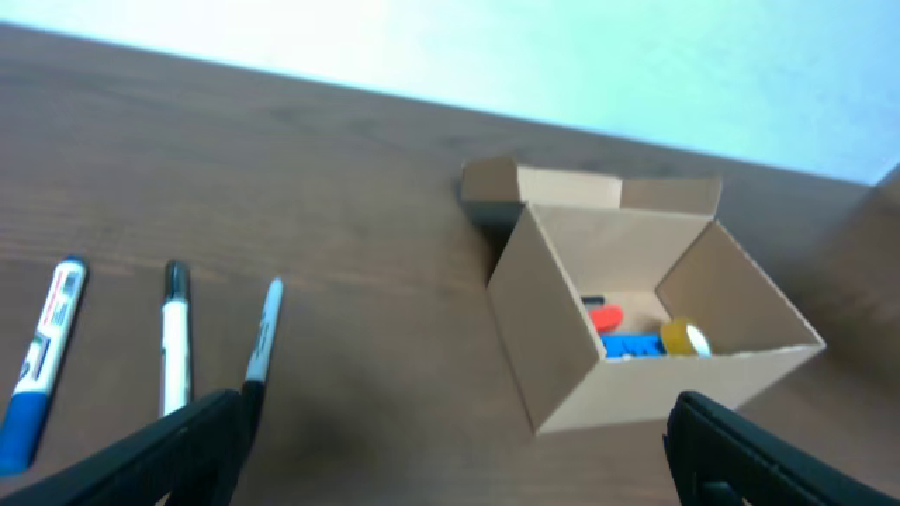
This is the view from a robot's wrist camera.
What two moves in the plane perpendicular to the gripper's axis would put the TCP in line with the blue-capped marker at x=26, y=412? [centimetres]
22.2 cm left / 10.6 cm down.
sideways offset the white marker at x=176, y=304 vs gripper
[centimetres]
18.3 cm left.
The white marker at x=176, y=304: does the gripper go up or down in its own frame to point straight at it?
Down.
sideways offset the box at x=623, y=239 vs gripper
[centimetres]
15.0 cm right.
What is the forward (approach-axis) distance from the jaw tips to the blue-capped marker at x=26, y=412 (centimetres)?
10.4 cm.
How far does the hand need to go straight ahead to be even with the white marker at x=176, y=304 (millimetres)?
184 mm.
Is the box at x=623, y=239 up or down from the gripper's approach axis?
Down.
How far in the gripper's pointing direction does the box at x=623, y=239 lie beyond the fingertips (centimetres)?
29.5 cm.
